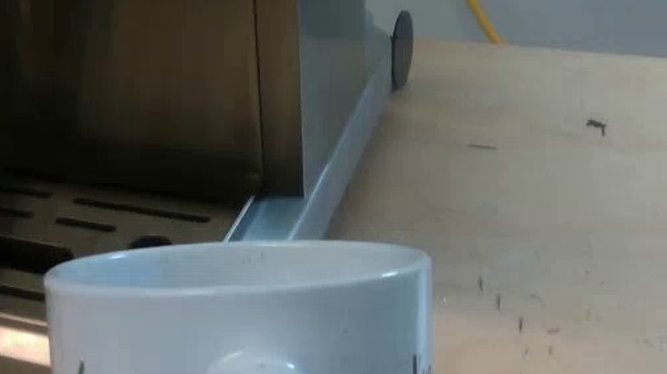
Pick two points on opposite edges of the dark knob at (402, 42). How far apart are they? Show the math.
Physical size: about 5.1 cm
Opposite edges: (402, 11), (402, 88)
Size in pixels = 88 - 11 = 77 px
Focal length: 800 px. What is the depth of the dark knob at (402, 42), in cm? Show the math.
Distance from the camera = focal length * physical size / size in pixels = 800 * 5.1 / 77 = 53.0 cm
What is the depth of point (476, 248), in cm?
41.8
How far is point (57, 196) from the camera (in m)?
0.377
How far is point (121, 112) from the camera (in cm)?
37.2
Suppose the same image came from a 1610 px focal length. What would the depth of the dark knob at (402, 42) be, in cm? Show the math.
Distance from the camera = focal length * physical size / size in pixels = 1610 * 5.1 / 77 = 106.6 cm
